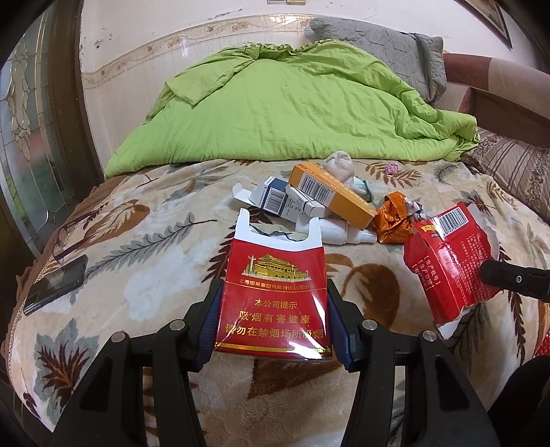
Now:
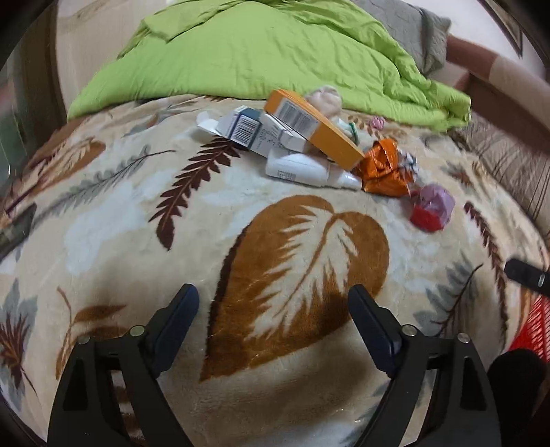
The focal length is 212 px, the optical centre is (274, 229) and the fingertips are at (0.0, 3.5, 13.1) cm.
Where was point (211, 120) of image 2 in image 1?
[245, 190]
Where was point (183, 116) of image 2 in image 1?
[219, 185]
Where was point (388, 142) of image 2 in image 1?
[396, 195]
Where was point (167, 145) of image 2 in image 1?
[209, 215]
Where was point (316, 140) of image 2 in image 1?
[334, 207]
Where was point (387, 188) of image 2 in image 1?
[400, 237]
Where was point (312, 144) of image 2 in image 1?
[331, 210]
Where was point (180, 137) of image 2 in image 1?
[219, 206]
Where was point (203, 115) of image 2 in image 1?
[237, 186]
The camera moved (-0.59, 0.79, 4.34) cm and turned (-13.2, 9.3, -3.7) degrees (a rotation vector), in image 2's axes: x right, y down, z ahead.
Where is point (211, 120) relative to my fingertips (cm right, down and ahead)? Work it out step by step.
Same point in image 1: (245, 190)
Lens distortion: too large to triangulate
Estimated depth ~ 22.0 cm
Right of the camera ~ -7.4 cm
Down from the camera ~ -12.9 cm
From the fingertips = (right, down, depth) - fingertips = (-7.4, -12.9, 22.0) - (0.0, 3.5, 13.1) = (-7.4, -16.4, 8.9) cm
Between the fingers? no
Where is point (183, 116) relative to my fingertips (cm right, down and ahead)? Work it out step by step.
Same point in image 1: (219, 185)
Lens distortion: too large to triangulate
Estimated depth ~ 25.5 cm
Right of the camera ~ -13.1 cm
Down from the camera ~ -16.4 cm
From the fingertips = (right, down, depth) - fingertips = (-13.1, -16.4, 25.5) - (0.0, 3.5, 13.1) = (-13.1, -19.9, 12.4) cm
Between the fingers? no
